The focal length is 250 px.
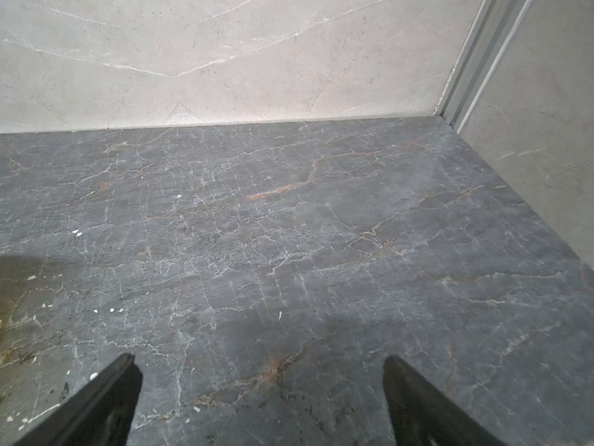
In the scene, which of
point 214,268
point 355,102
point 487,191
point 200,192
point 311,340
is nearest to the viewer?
point 311,340

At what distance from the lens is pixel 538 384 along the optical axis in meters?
0.182

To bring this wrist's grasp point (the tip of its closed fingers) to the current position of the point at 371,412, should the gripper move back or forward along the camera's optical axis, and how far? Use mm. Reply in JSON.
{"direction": "forward", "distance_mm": 67}

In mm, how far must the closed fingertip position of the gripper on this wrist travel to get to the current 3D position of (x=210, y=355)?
101

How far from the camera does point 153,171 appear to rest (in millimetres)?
304

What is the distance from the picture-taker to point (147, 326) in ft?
0.596

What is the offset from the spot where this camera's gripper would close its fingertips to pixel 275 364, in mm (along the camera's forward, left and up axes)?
(79, 5, -41)

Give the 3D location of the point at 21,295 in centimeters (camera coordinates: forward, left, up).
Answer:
(18.8, 23.9, -5.9)

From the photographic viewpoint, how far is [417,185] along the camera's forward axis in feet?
1.023

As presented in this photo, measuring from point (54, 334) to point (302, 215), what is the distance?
23.3 cm

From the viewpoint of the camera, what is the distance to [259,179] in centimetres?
30.6

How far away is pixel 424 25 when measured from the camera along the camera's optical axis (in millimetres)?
376

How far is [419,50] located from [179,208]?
15.91 inches

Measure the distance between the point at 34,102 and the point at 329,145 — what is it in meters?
0.486

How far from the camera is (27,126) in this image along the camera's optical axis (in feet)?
1.258

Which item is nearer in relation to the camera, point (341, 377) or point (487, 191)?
point (341, 377)

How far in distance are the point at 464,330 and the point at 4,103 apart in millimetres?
679

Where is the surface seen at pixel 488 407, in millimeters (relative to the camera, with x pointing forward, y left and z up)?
(170, -117, -106)

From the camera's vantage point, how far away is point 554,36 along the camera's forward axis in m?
0.323

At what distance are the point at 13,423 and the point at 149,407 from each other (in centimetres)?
8.6

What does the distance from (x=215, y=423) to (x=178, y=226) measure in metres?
0.168

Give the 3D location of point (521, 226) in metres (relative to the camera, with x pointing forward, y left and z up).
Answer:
(0.277, -0.220, -0.003)

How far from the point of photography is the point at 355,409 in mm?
162

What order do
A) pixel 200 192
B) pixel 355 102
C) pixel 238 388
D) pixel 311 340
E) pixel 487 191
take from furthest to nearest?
1. pixel 355 102
2. pixel 487 191
3. pixel 200 192
4. pixel 311 340
5. pixel 238 388

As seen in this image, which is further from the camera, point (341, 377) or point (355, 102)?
point (355, 102)

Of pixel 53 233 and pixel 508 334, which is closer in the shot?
pixel 508 334

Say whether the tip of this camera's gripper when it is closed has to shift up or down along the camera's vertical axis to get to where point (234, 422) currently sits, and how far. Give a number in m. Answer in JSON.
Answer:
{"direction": "down", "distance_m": 0.064}
